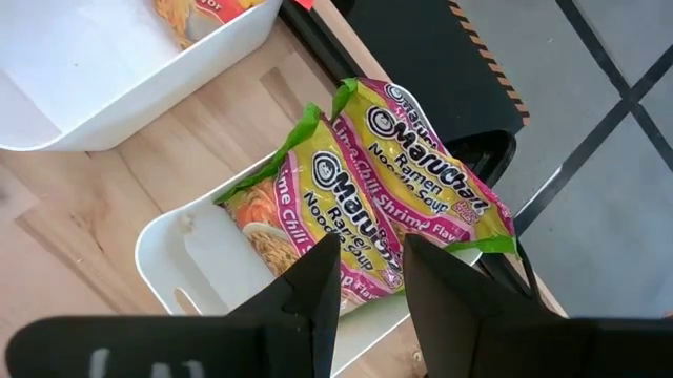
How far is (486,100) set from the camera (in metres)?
1.248

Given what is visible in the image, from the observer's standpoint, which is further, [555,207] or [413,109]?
[555,207]

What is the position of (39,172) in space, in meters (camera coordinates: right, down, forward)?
(-0.215, -0.015, 0.241)

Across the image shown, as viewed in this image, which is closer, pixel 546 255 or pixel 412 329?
pixel 412 329

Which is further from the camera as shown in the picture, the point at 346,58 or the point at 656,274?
the point at 656,274

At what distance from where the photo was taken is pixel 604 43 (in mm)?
1422

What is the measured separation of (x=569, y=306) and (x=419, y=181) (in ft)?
4.983

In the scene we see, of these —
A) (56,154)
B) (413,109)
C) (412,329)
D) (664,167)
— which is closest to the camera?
(413,109)

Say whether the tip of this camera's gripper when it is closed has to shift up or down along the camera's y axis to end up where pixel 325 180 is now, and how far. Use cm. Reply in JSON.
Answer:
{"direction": "up", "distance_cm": 2.6}

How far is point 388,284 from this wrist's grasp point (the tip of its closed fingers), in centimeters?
11.7

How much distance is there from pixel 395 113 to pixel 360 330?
0.472 feet

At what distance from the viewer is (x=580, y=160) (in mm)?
1381

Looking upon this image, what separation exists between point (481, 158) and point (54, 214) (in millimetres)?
343

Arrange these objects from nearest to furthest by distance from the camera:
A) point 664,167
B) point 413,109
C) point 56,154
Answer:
point 413,109 < point 56,154 < point 664,167

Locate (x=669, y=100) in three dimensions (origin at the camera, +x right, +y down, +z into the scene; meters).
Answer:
(1.478, -0.415, 1.498)

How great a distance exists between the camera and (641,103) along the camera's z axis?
146.1cm

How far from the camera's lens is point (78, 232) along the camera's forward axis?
246 mm

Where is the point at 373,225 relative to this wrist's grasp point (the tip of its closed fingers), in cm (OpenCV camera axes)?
(1.1, 0.1, 9.7)

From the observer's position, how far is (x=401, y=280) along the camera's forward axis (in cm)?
21.7

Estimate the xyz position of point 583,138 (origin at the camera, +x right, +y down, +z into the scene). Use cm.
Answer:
(101.2, -22.7, 138.6)

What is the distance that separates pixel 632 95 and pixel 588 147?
0.342 m

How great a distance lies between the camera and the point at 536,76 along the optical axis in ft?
4.394

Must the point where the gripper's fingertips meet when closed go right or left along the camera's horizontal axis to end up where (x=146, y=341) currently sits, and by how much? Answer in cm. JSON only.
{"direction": "left", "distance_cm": 3.0}

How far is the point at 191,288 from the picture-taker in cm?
23.9

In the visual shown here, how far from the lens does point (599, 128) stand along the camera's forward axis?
1407mm

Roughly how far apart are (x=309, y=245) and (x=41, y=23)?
0.811 ft

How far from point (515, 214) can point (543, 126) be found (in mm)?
376
